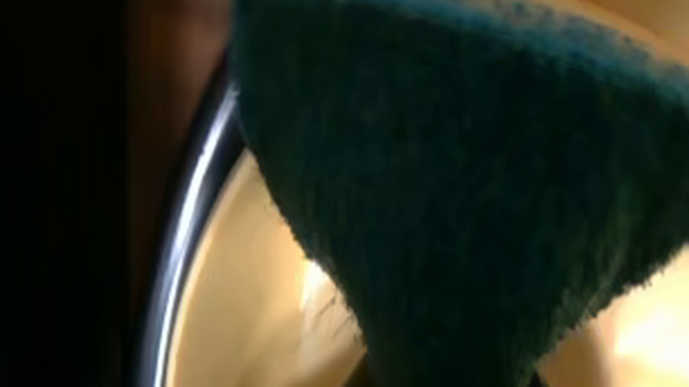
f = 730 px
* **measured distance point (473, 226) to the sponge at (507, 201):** 0.4 cm
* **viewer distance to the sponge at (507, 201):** 6.6 cm
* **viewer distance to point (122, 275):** 14.2 cm
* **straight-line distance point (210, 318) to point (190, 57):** 4.2 cm
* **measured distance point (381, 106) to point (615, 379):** 7.0 cm
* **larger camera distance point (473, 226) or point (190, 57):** point (190, 57)
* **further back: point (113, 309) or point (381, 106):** point (113, 309)
